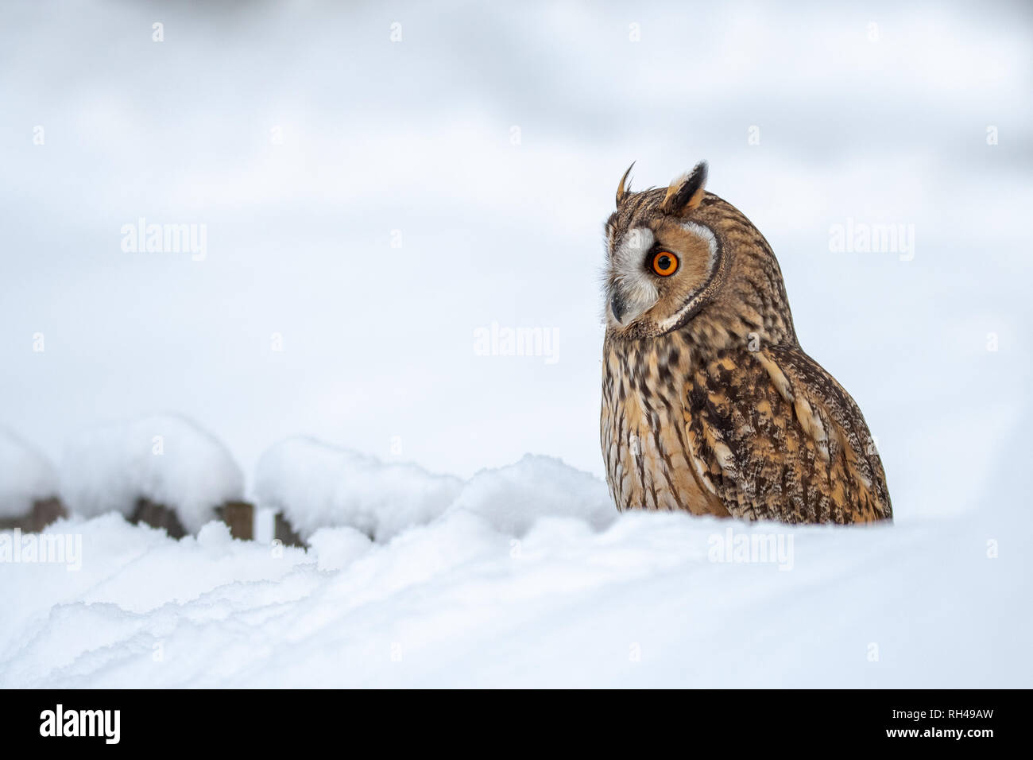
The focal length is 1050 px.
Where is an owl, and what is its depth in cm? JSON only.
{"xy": [718, 374], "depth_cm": 72.8}
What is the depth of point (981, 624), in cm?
41.5
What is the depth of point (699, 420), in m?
0.713
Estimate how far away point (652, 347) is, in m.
0.759
